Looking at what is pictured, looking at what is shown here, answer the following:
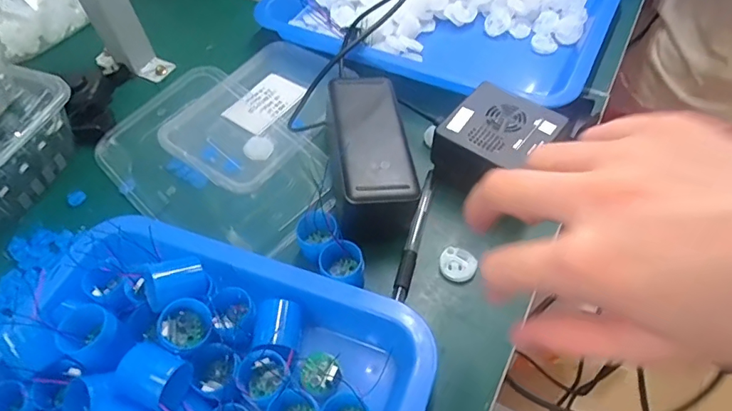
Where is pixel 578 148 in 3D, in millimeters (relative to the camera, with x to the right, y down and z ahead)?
(80, -22, 182)

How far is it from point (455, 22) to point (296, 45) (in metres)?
0.168

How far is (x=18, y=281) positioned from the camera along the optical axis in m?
0.358

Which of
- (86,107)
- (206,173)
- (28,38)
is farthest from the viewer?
(28,38)

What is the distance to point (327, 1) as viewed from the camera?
1.729 ft

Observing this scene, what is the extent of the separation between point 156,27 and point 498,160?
424 millimetres

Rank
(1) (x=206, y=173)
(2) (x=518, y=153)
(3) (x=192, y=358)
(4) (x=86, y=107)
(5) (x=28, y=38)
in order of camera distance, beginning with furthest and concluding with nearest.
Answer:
(5) (x=28, y=38)
(4) (x=86, y=107)
(1) (x=206, y=173)
(2) (x=518, y=153)
(3) (x=192, y=358)

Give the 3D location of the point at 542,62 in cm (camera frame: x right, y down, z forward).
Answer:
(17.2, -13.9, 47.0)

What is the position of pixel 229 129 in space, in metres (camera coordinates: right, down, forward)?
(-0.121, -0.068, 0.429)

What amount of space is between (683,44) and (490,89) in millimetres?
532

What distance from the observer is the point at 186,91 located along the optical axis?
447mm

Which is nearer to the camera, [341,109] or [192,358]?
[192,358]

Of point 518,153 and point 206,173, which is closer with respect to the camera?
point 518,153

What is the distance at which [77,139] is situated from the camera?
1.433 feet

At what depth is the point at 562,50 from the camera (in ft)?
1.553

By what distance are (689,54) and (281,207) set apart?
692 millimetres

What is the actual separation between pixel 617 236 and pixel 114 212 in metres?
0.375

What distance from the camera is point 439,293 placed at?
338mm

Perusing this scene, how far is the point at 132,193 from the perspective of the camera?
40.2 centimetres

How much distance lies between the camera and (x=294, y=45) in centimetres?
50.0

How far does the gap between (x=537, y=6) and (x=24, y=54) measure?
0.549 metres

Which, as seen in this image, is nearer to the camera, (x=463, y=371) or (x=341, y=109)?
(x=463, y=371)

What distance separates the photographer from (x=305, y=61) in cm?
49.0
